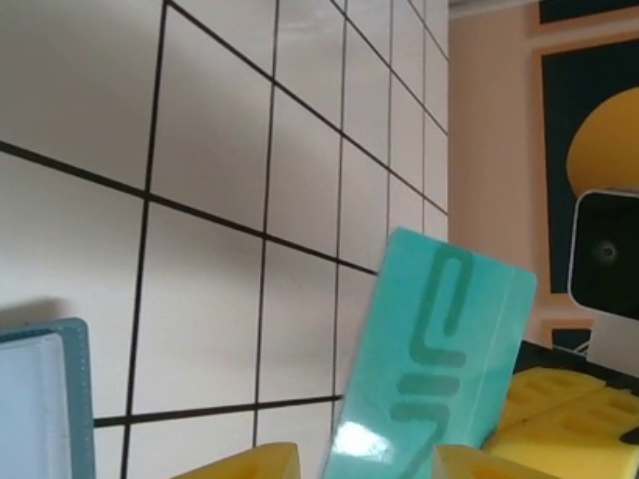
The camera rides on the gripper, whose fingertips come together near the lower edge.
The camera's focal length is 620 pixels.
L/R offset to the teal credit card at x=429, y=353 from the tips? Probably 1.3 centimeters right.
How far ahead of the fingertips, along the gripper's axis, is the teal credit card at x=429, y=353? 3.1 centimeters ahead.
